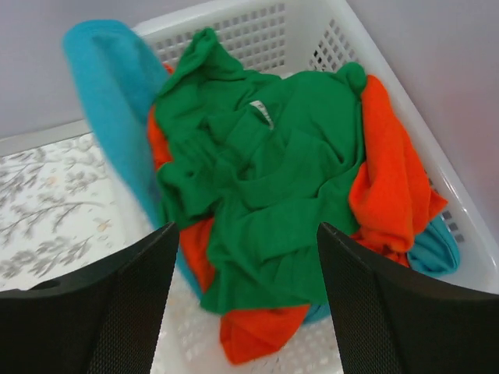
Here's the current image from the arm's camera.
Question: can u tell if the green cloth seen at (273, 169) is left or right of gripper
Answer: Right for the green cloth seen at (273, 169).

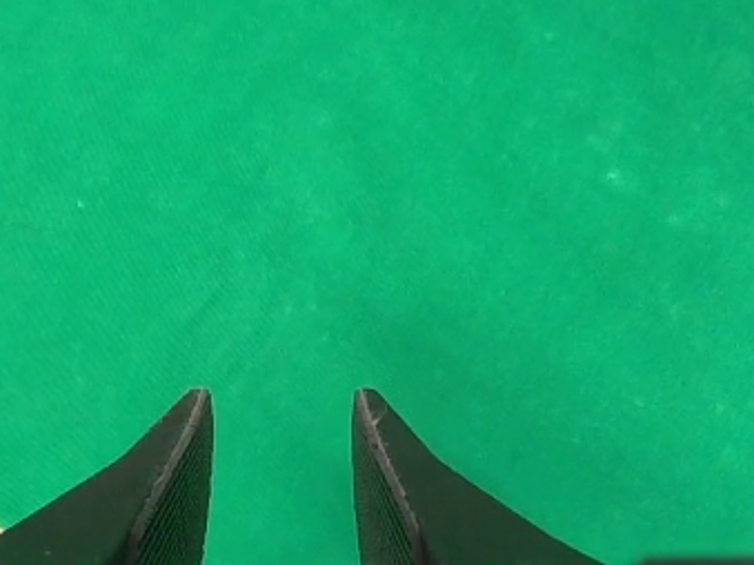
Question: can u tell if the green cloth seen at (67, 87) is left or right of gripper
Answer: Left for the green cloth seen at (67, 87).

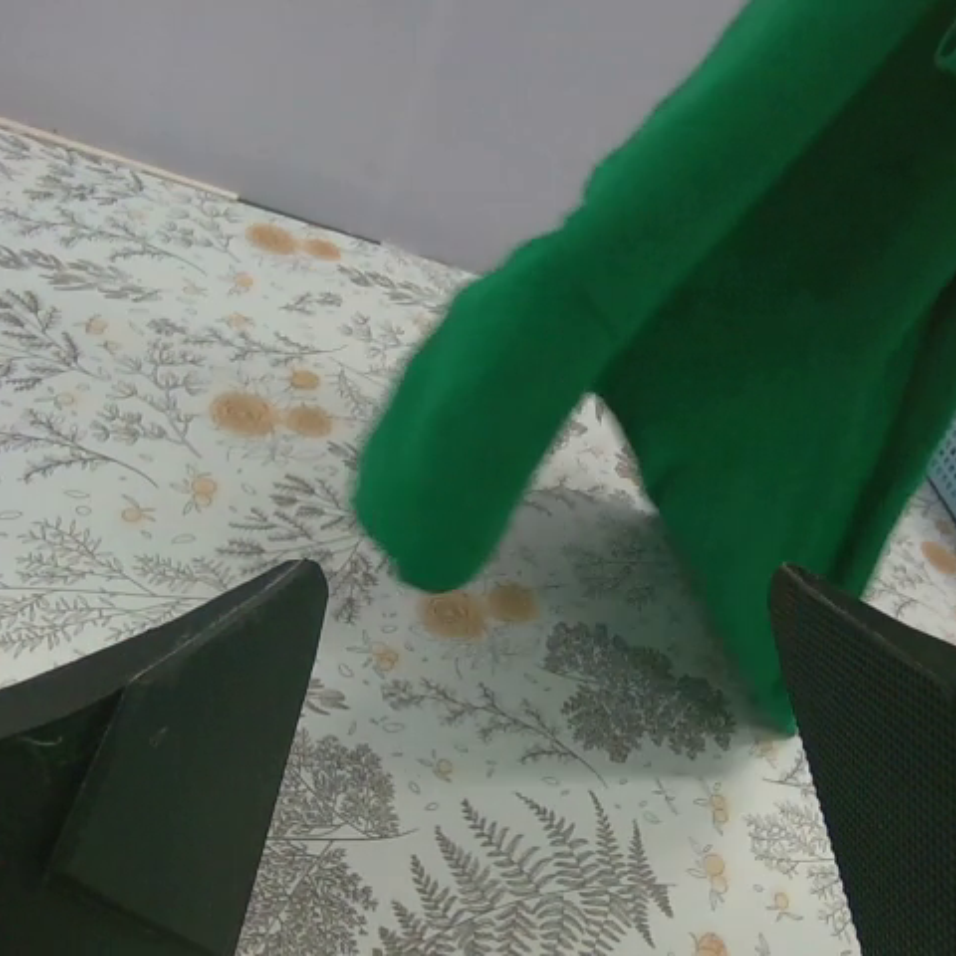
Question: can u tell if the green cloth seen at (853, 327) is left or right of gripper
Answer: Right for the green cloth seen at (853, 327).

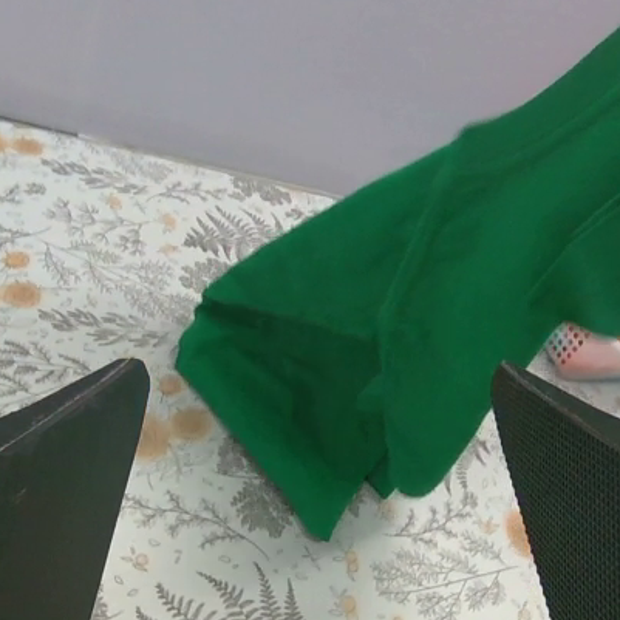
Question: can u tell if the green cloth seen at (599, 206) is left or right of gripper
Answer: Right for the green cloth seen at (599, 206).

